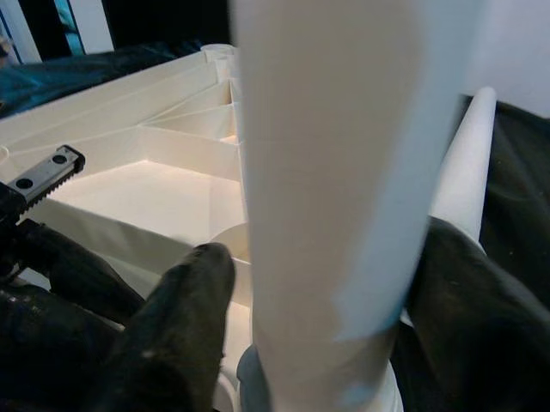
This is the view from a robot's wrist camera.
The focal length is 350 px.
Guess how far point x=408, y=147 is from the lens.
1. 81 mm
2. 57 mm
2
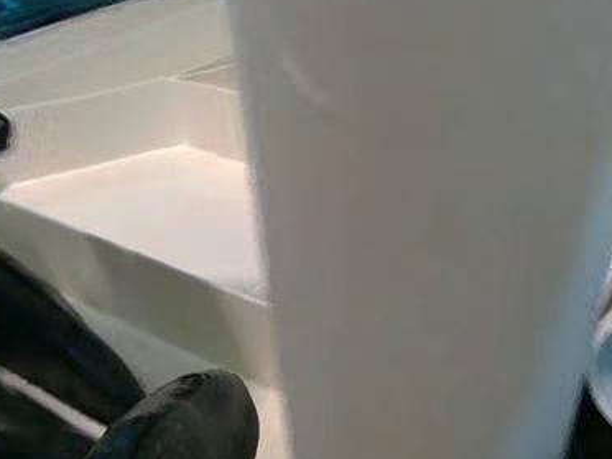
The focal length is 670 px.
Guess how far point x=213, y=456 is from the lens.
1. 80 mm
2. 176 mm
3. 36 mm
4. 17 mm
1
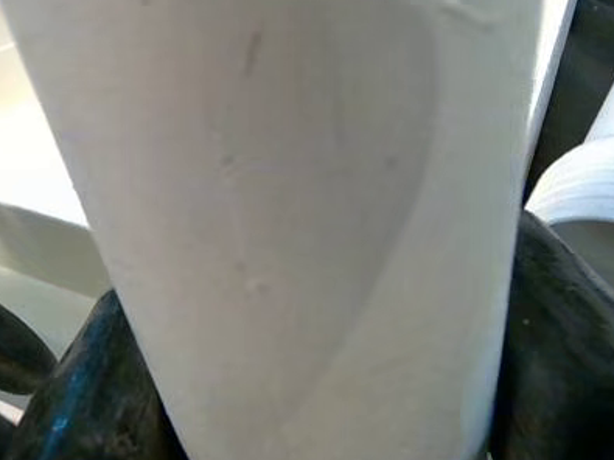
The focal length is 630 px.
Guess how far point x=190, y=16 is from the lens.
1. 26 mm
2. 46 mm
2
